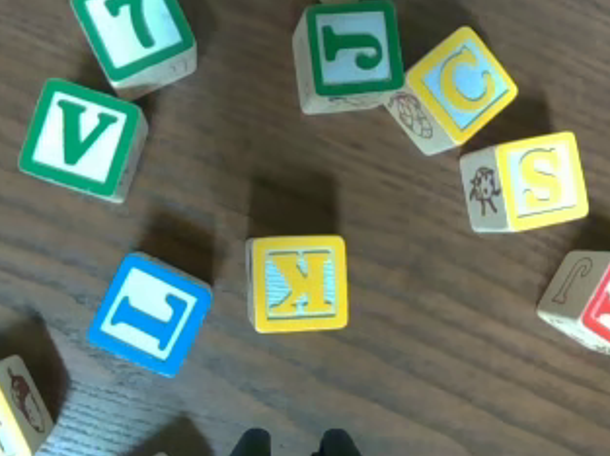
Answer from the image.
Q: A guess about which side of the yellow cube seen at column 299, row 287 the green-framed cube seen at column 86, row 131 is on turned out correct. Which side was guessed, right or left?
A: left
Q: To move the yellow cube seen at column 299, row 287 onto the spot of the green-framed cube seen at column 86, row 131 by the shortest path, which way does it go in the image, left or right?
A: left
Q: When handing tools across in bottom-to-top image order, which of the yellow cube seen at column 299, row 287 or the green-framed cube seen at column 86, row 131 passes over last?
A: the green-framed cube
Q: If this photo were flipped upside down, would the green-framed cube seen at column 86, row 131 appear above the yellow cube seen at column 299, row 287?
A: no
